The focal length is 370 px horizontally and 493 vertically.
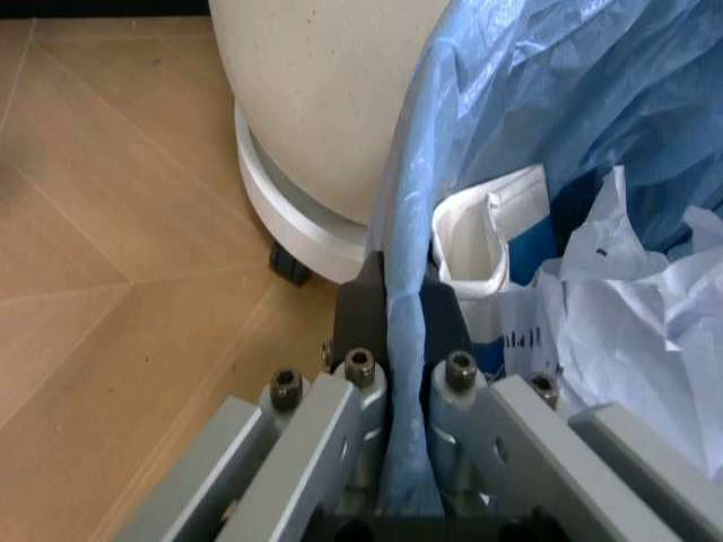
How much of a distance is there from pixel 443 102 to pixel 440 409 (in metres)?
0.074

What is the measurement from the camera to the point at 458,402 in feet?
0.292

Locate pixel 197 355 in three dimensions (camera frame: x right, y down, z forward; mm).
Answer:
(-190, 72, 431)

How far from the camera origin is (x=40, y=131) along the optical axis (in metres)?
0.536

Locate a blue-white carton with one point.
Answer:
(503, 254)

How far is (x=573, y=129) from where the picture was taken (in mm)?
183

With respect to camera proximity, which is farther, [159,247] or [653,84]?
[159,247]

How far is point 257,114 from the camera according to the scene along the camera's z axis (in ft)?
1.036

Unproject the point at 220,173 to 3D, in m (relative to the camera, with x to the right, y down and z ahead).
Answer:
(-0.204, -0.112, 0.542)

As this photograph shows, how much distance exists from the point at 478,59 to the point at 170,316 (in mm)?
428

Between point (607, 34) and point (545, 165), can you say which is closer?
point (607, 34)

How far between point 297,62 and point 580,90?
6.99 inches

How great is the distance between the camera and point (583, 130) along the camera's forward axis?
18.2 cm

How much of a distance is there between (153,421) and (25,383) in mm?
145

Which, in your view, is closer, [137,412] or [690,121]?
[690,121]

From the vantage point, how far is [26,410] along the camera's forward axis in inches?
15.32

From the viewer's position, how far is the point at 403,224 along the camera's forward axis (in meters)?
0.108

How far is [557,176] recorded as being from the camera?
194 millimetres
